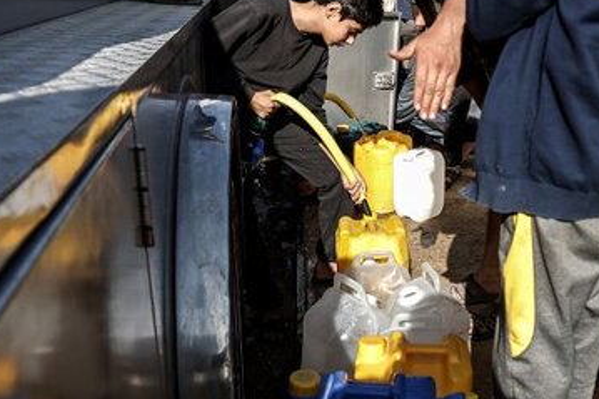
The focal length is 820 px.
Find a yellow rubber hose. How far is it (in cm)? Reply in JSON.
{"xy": [322, 139], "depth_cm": 257.6}
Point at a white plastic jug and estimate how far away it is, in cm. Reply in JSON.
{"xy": [339, 326], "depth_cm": 189.3}
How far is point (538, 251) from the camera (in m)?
1.499
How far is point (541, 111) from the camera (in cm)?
143.6
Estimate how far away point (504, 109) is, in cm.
146.3
